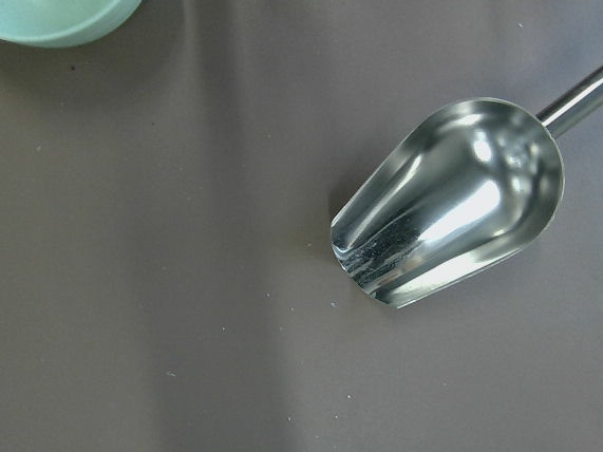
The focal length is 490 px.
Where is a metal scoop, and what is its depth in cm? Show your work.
Pixel: (455, 208)
Opposite edges: (486, 98), (548, 223)
Size in the image = sqrt((548 - 486)^2 + (223 - 98)^2) = 140 px
True size: about 8.3 cm
Depth = focal length * true size / size in the image = 490 * 8.3 / 140 = 29.1 cm
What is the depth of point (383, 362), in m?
0.33
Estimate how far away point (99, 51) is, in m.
0.33
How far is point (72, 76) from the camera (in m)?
0.33
